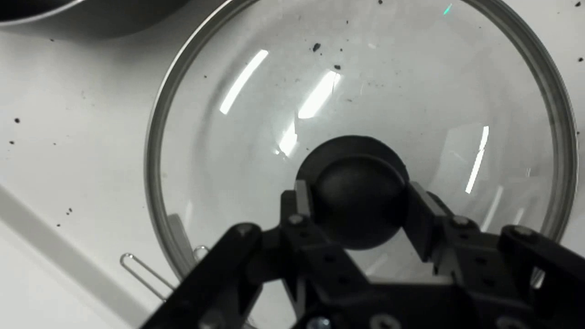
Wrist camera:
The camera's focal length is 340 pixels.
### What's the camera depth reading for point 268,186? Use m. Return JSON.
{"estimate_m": 0.28}

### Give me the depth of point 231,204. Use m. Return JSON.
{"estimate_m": 0.28}

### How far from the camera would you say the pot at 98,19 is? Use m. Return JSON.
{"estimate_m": 0.18}

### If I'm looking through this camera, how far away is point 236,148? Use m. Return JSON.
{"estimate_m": 0.27}

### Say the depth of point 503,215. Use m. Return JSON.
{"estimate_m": 0.26}

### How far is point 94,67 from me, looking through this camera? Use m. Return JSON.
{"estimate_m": 0.27}

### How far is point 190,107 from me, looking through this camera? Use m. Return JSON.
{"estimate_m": 0.27}

